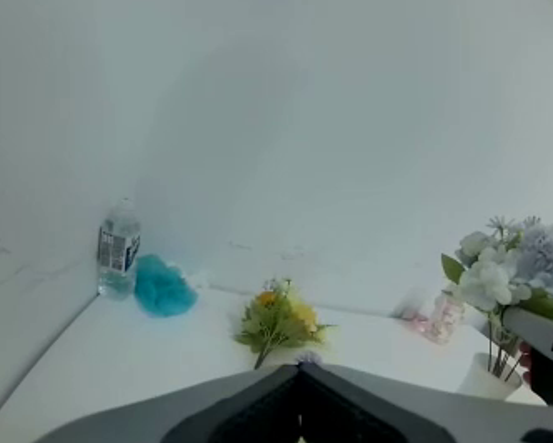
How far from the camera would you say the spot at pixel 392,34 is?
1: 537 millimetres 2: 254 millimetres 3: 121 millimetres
1: 537 millimetres

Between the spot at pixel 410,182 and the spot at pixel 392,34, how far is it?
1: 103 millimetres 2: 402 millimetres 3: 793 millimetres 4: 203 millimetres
2: 402 millimetres

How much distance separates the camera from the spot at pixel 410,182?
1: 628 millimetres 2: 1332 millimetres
1: 628 millimetres

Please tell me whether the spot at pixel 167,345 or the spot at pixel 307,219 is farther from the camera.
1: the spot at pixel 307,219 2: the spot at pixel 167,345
1: the spot at pixel 307,219

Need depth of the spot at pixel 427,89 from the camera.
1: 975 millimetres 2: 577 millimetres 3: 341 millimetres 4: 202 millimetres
2: 577 millimetres

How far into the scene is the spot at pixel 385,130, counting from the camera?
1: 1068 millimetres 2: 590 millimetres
2: 590 millimetres

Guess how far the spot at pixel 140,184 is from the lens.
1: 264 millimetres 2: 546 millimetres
2: 546 millimetres

